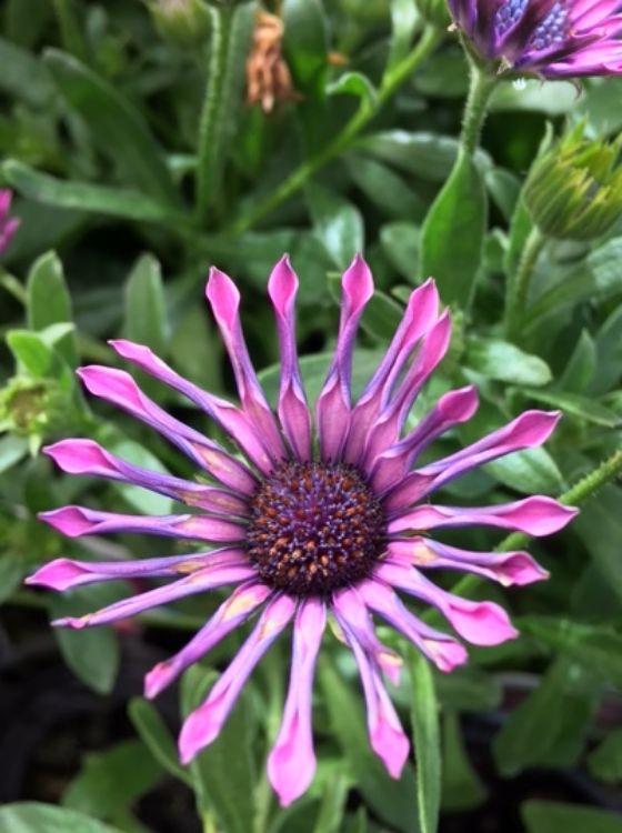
Input: How much depth separates the surface at [63, 451] from the green leaf at pixel [455, 233] in mm?
Output: The gap is 41 mm.
Input: Could you estimate how far the flower center disc at pixel [314, 528] is from the camera in mm?
Output: Around 222 mm.
Input: I'd like to know the distance between the flower center disc at pixel [314, 528] and the green leaf at pixel [455, 233]. (in mm)
Output: I'd say 44 mm.
Input: how far behind the pink petal with purple stripe at pixel [128, 568], depth-wise, is the flower stem at pixel [345, 133] in mm?
Output: Close to 80 mm.
